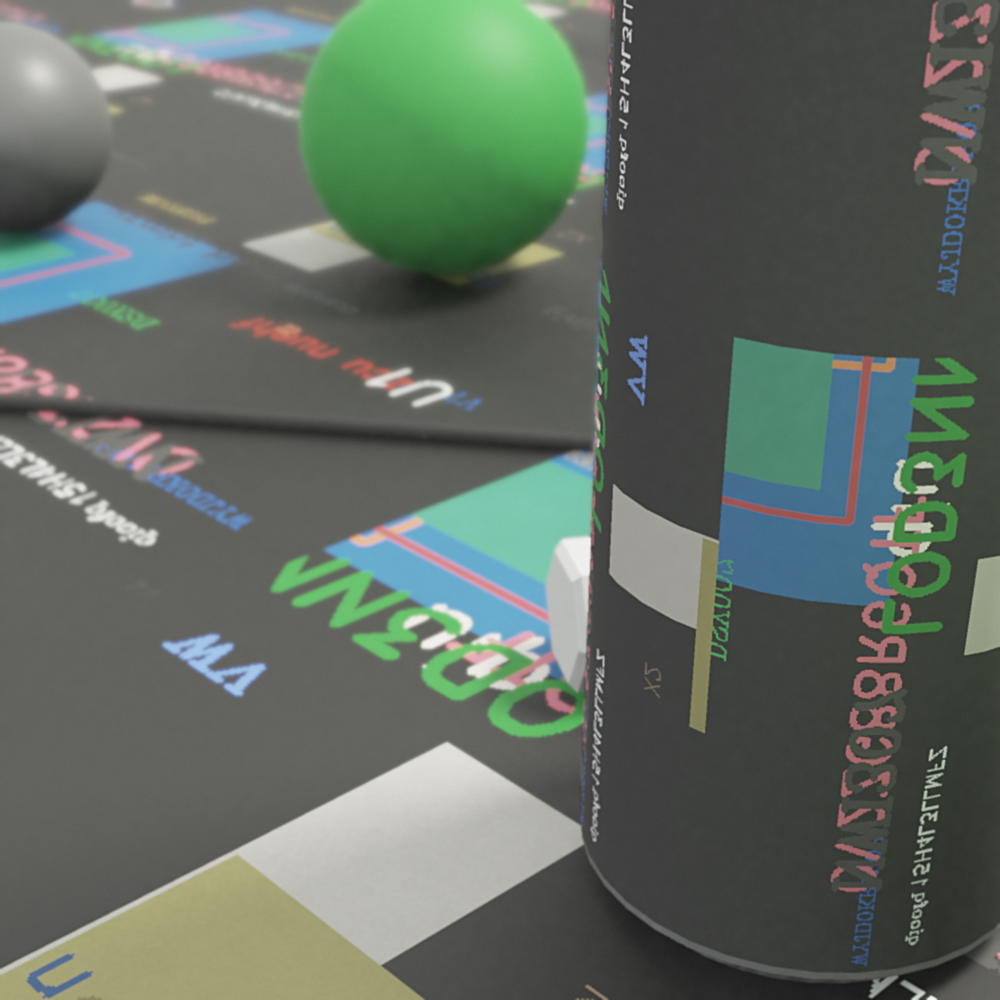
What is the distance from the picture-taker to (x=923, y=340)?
15.4 cm

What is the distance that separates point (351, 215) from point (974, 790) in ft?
0.79

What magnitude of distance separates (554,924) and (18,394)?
0.18 metres

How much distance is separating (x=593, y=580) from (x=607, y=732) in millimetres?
17

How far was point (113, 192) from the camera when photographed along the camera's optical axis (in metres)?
0.47

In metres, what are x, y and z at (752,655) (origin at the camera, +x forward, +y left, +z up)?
(0.171, -0.025, -0.015)

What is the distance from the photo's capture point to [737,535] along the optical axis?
166mm

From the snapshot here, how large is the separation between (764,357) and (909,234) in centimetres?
1.7

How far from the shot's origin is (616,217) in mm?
169

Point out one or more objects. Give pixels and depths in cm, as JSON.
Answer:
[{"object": "ball", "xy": [444, 130], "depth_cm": 36.7}]

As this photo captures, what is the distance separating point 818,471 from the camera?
160mm

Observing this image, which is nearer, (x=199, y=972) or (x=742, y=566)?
(x=742, y=566)

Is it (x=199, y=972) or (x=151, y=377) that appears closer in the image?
(x=199, y=972)

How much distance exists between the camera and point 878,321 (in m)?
0.15

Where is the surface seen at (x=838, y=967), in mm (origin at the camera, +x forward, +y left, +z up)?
(184, -36, -50)

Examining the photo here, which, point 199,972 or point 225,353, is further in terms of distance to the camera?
point 225,353

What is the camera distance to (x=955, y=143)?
146 millimetres

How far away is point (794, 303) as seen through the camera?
15.4 centimetres
